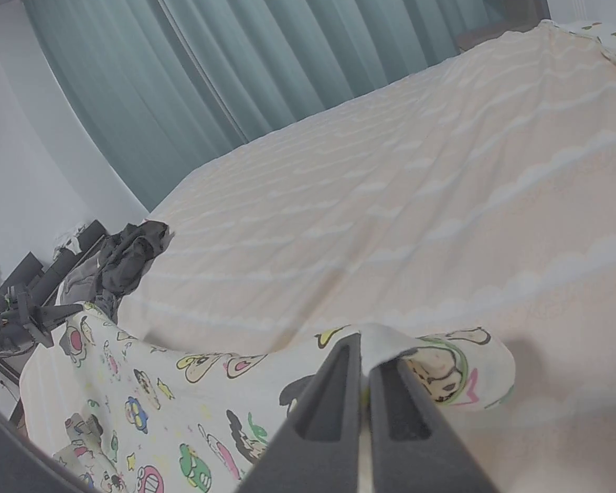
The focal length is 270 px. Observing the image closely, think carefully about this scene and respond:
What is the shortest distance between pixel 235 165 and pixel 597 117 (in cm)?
111.9

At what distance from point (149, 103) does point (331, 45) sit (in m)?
1.371

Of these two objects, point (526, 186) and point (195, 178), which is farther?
point (195, 178)

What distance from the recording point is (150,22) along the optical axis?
1.207 m

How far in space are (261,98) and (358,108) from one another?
0.861m

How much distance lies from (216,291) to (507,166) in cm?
43.4

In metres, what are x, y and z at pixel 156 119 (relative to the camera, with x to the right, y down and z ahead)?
(-1.141, -0.859, 1.745)

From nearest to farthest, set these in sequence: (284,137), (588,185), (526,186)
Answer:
(588,185) → (526,186) → (284,137)

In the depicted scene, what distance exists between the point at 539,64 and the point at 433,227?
0.266m

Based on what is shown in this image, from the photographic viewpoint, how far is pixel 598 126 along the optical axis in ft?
0.377

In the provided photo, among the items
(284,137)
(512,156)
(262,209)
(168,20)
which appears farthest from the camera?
(168,20)

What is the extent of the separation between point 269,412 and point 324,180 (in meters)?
0.466

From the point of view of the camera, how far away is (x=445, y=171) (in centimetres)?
27.0

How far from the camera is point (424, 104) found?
0.471 metres

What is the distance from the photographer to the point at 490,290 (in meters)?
0.160

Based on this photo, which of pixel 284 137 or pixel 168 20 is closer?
pixel 284 137

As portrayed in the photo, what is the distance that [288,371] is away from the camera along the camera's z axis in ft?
0.361

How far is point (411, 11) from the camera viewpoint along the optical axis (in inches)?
34.53

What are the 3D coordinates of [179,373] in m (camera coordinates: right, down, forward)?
(-0.088, 0.087, 0.177)

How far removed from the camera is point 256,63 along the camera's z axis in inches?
50.15

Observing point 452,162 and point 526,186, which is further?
point 452,162

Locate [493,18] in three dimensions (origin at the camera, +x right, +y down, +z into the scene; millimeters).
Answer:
(821, -1017, 769)

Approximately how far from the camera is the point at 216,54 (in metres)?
1.288
